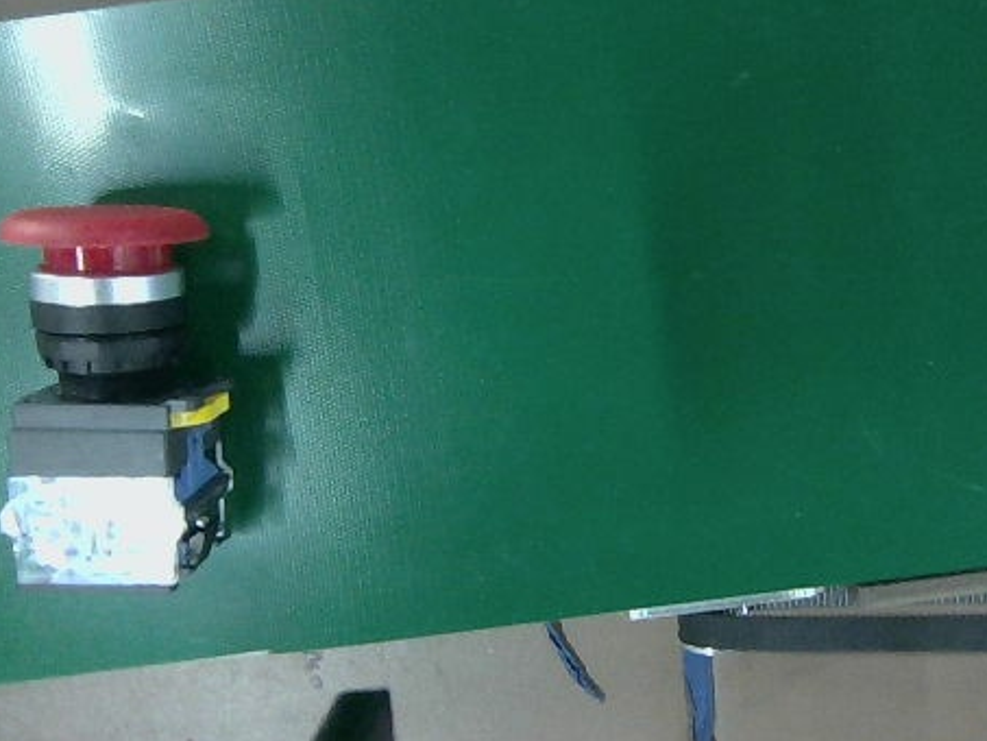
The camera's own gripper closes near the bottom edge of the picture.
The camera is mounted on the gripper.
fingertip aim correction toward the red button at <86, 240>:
left by 12.2 cm and up by 7.5 cm
